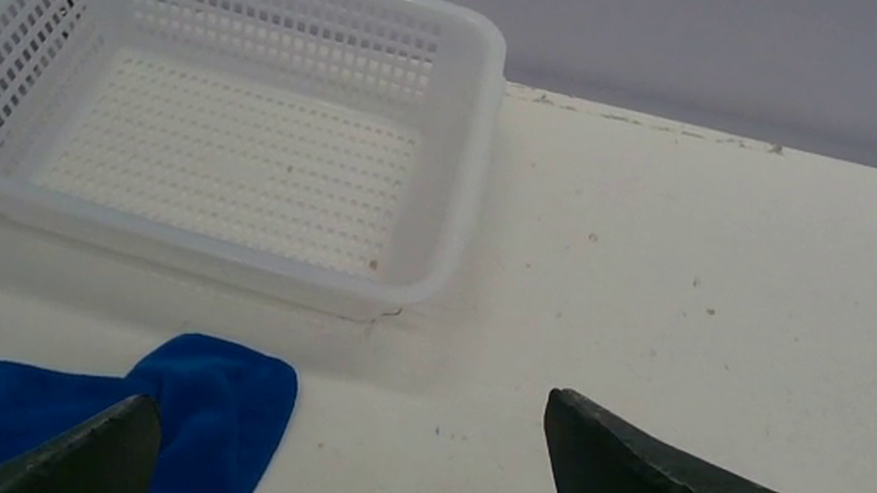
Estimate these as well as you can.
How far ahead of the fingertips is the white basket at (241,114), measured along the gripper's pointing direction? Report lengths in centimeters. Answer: 39 centimeters
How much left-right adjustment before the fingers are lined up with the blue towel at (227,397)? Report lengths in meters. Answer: left: 0.09 meters
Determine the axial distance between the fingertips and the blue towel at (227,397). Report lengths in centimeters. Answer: 14 centimeters
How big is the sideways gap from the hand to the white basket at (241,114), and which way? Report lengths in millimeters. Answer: left: 112 millimeters
